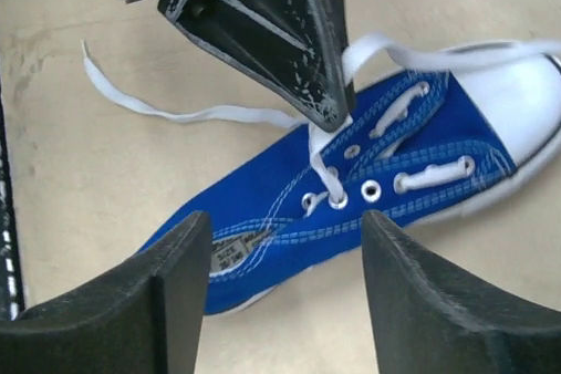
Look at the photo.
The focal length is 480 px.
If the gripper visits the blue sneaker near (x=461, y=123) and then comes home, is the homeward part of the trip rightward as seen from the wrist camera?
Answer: No.
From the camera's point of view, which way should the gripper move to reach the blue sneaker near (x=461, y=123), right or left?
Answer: Right.
